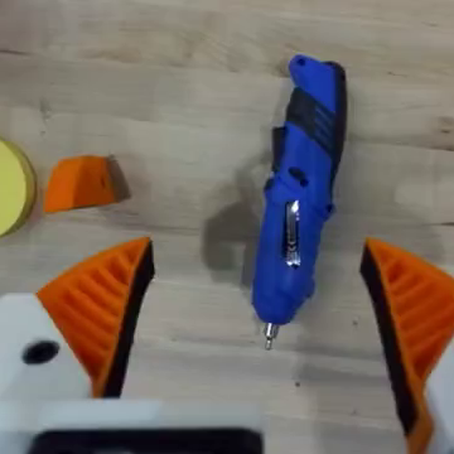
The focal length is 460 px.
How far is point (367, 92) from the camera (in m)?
0.381
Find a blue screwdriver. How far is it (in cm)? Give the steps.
Position in the image: (310, 136)
Edges: (276, 337), (321, 62)
Apparent size = √((321 − 276)² + (337 − 62)²) = 279 px
True size ≈ 22.1 cm
Distance from the camera = focal length × true size / apparent size = 460 × 22.1 / 279 = 36.4 cm
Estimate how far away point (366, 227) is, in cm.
39.0
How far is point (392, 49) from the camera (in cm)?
37.8
